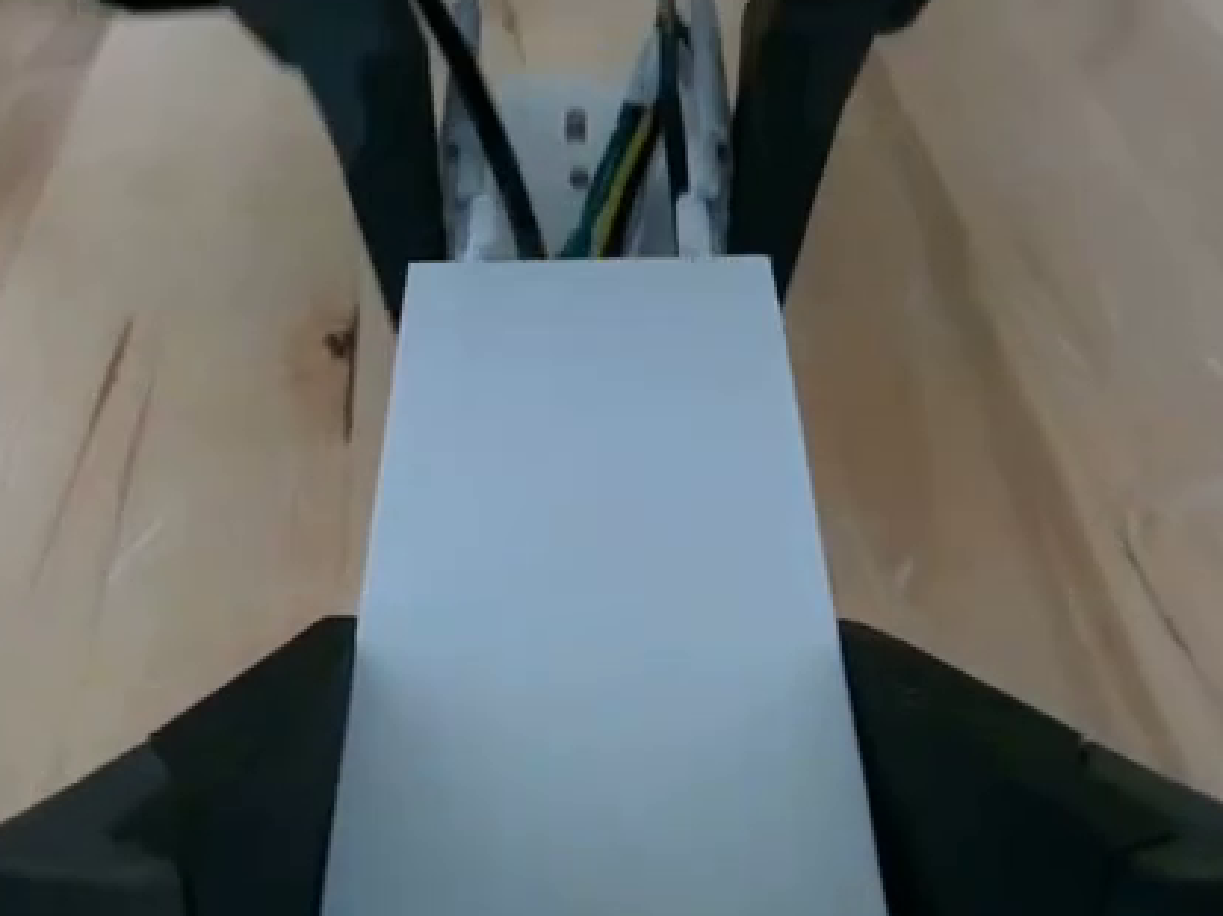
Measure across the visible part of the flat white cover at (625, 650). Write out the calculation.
Real span ≈ 4.9 cm
Opposite edges: (355, 650), (840, 650)
Span in pixels = 840 − 355 = 485 px
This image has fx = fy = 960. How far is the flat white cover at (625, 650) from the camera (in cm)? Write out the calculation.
Distance = focal length × real span ÷ span in pixels = 960 × 4.9 ÷ 485 = 9.7 cm
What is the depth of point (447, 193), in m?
0.149
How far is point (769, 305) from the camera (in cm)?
12.3
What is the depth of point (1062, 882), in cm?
6.6
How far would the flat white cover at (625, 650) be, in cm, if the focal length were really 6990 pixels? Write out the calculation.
Distance = focal length × real span ÷ span in pixels = 6990 × 4.9 ÷ 485 = 70.6 cm
